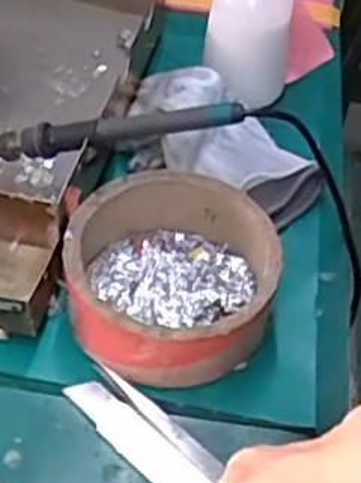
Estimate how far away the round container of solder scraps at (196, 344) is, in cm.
50.4
